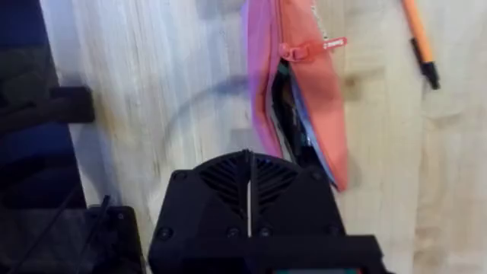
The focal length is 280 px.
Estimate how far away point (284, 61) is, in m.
0.252
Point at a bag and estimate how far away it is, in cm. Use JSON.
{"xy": [308, 75], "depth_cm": 25.2}
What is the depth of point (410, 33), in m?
0.314
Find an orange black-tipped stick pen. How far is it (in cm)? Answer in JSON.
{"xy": [420, 42], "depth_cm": 30.9}
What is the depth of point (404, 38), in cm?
31.5
